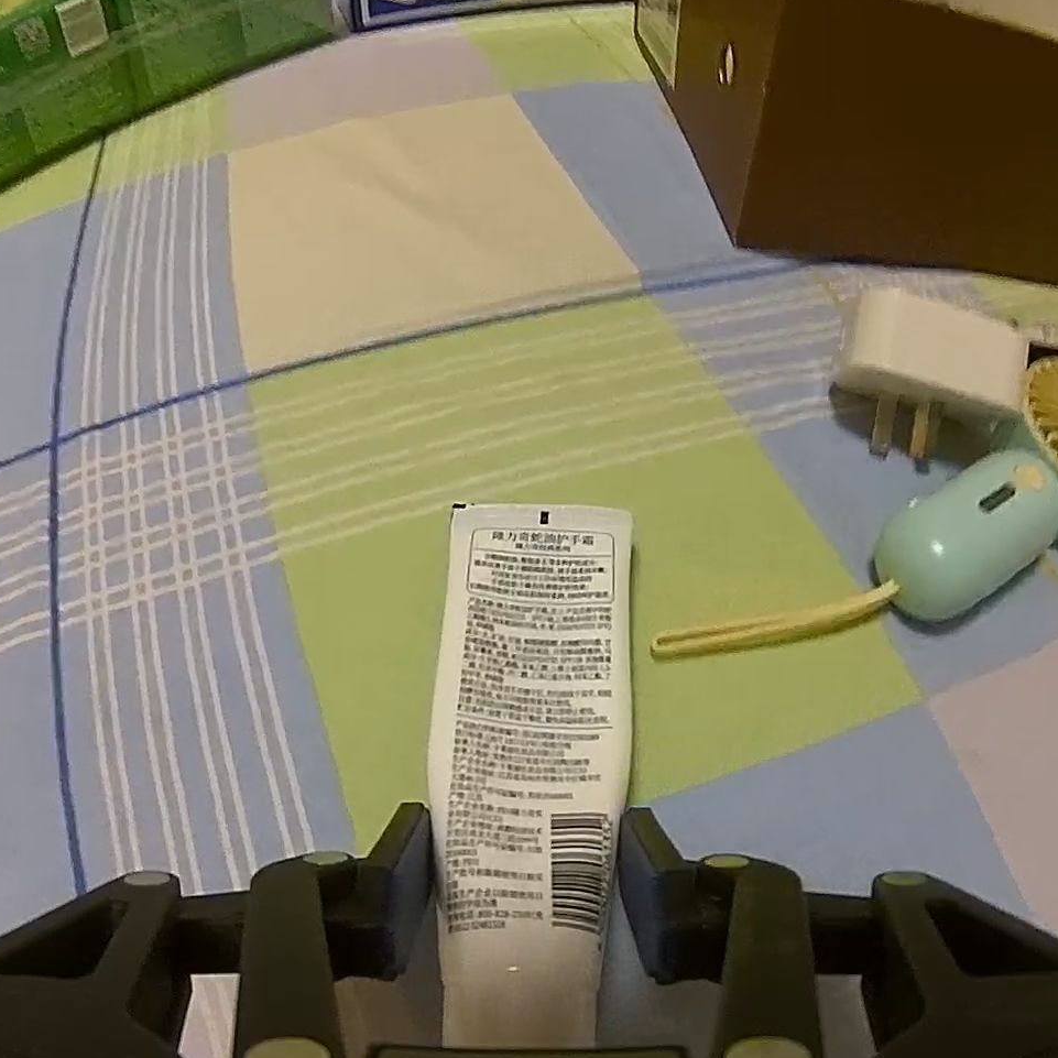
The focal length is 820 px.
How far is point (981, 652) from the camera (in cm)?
20.7
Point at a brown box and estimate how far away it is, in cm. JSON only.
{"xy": [944, 96], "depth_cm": 22.0}
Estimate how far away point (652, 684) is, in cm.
20.3
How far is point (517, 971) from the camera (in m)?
0.14
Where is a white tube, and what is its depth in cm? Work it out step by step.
Location: (527, 748)
Edges: (429, 772), (627, 782)
Apparent size = √((627 - 429)² + (782 - 772)²) = 198 px
Real size ≈ 3.9 cm
Depth = focal length × real size / apparent size = 820 × 3.9 / 198 = 16.2 cm
